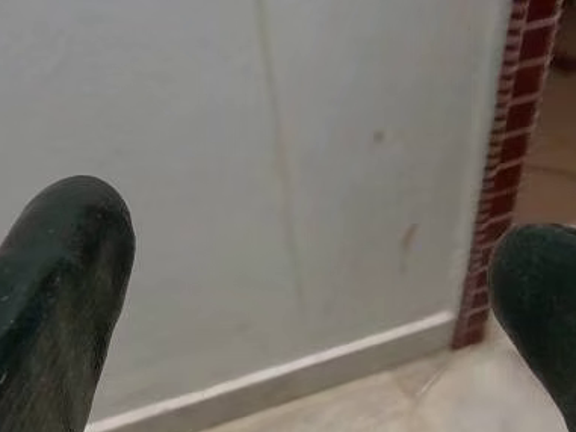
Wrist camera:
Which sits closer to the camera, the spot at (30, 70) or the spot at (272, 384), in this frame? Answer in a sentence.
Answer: Of the spot at (30, 70) and the spot at (272, 384), the one in front from the camera's view is the spot at (30, 70).
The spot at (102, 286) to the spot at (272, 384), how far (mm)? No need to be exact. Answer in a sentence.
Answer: A string stretched from the spot at (102, 286) to the spot at (272, 384) would measure 891 millimeters.
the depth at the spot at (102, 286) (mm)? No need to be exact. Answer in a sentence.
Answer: The distance between the lens and the spot at (102, 286) is 86 millimeters.
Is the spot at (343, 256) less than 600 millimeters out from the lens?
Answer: no
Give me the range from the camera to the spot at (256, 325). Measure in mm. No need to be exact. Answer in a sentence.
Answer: Looking through the camera, the spot at (256, 325) is about 873 millimeters away.
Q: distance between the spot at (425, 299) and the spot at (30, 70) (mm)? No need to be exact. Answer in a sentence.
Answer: A string stretched from the spot at (425, 299) to the spot at (30, 70) would measure 662 millimeters.
